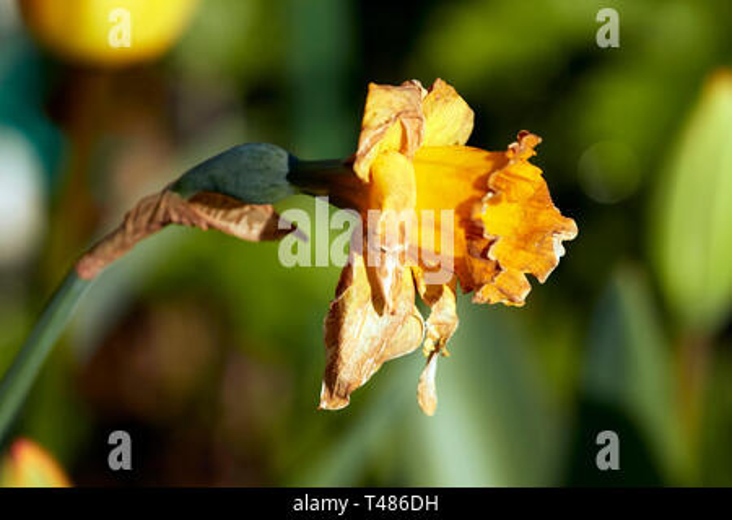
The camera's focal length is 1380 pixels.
Measured side to side, is the wilting daffodil flower at (384, 241) larger than 12 cm? True or false? false
The wilting daffodil flower at (384, 241), the dried brown petal at (365, 330): bigger? wilting daffodil flower
Is the dried brown petal at (365, 330) small enough across to fit a 0.7 cm opening? True or false? false
